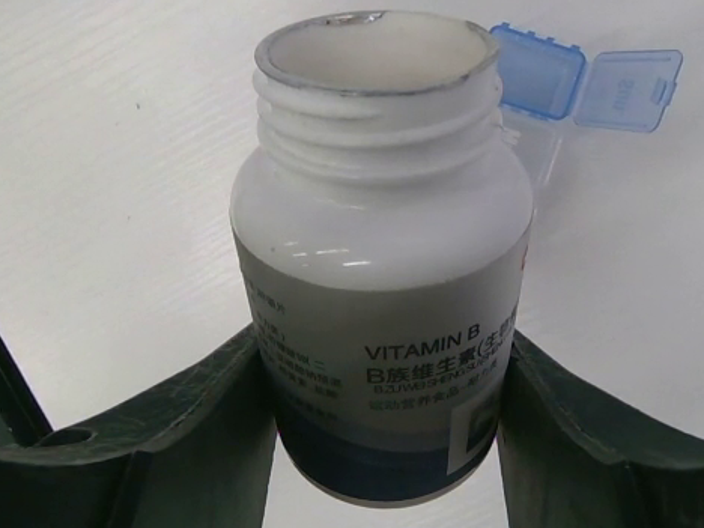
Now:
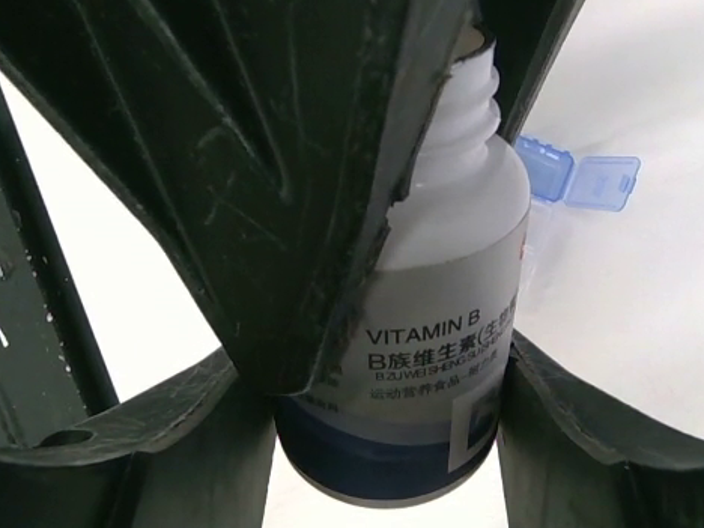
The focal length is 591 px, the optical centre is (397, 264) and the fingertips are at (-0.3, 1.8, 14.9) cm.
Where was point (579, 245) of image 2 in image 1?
[597, 177]
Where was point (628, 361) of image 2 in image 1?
[663, 321]
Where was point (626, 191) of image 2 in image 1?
[662, 103]
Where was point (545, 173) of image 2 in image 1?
[545, 80]
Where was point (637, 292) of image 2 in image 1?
[675, 234]
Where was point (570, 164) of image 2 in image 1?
[581, 64]
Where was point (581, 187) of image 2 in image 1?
[597, 97]
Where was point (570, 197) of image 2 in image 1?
[582, 113]
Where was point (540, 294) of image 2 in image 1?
[545, 241]
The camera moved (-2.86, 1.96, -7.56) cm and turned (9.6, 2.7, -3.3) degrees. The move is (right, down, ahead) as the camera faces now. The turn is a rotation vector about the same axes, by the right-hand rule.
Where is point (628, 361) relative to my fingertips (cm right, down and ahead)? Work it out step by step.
Match in image 1: (663, 321)
Lens distortion: small
With the camera's turn undone = (663, 321) rotated by (-9.6, -2.7, 3.3) degrees = (632, 436)
Shift in y = 436 - 361 = 75 px
Pixels from centre = 436 - 264 = 172 px
Depth = (focal length * move down - pixels from centre * move ahead) / shift = (591 * 1.96 - 172 * (-7.56)) / 75 = (1158.36 - (-1300.32)) / 75 = 2458.68 / 75 = 32.8 cm
Right of the camera = (x - centre x) * depth / focal length = (628 - 397) * 32.8 / 591 = 12.8 cm
Down from the camera = (y - centre y) * depth / focal length = (361 - 264) * 32.8 / 591 = 5.4 cm
Offset = (right, down, depth) - fingertips = (12.8, 5.4, 32.8) - (-0.3, 1.8, 14.9) = (13.1, 3.6, 17.9) cm
Between the fingers? no
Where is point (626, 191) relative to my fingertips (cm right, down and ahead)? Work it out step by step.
Match in image 1: (662, 103)
Lens distortion: small
With the camera's turn undone = (662, 103) rotated by (-9.6, -2.7, 3.3) degrees = (628, 222)
Shift in y = 222 - 191 = 31 px
Pixels from centre = 222 - 264 = -42 px
Depth = (focal length * move down - pixels from centre * move ahead) / shift = (591 * 1.96 - (-42) * (-7.56)) / 31 = (1158.36 - 317.52) / 31 = 840.84 / 31 = 27.1 cm
Right of the camera = (x - centre x) * depth / focal length = (626 - 397) * 27.1 / 591 = 10.5 cm
Down from the camera = (y - centre y) * depth / focal length = (191 - 264) * 27.1 / 591 = -3.3 cm
Offset = (right, down, depth) - fingertips = (10.5, -3.3, 27.1) - (-0.3, 1.8, 14.9) = (10.8, -5.1, 12.2) cm
Between the fingers? no
